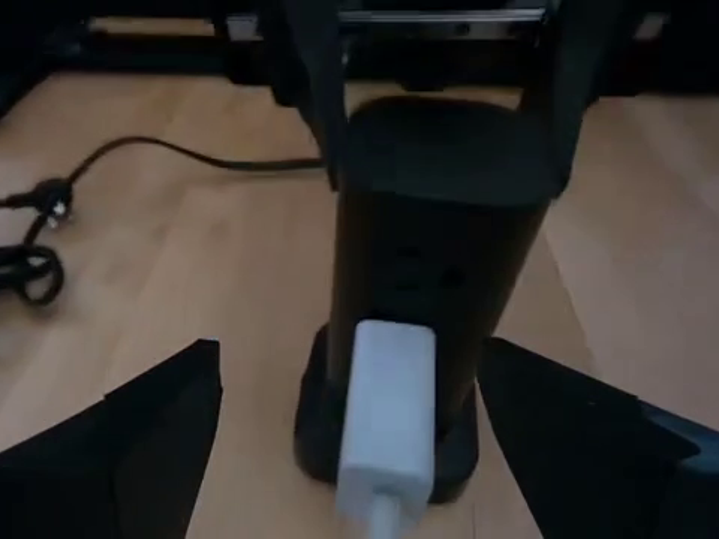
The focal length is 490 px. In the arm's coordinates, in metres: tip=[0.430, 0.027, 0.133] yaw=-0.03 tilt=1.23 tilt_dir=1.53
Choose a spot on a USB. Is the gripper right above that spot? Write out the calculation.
USB: at (385, 424)
Where the gripper would land: (342, 413)
Offset right in the image ≈ 0.011 m
Offset up in the image ≈ -0.003 m
Image right, in the arm's axes = (cos(yaw), sin(yaw)) = (cos(-0.03), sin(-0.03)) = (1.000, -0.030)
Image up, in the arm's axes = (-sin(yaw), cos(yaw)) = (0.030, 1.000)
Move = offset right × image right + offset up × image up = 0.011 × (1.000, -0.030) + (-0.003) × (0.030, 1.000) = (0.011, -0.003) m
Goal = tip + move = (0.430, 0.027) + (0.011, -0.003) = (0.441, 0.024) m
Length of the move = √(0.011² + (-0.003)²) = 0.011 m
Lined up (within 0.02 m)? 0.011 < 0.02, so yes
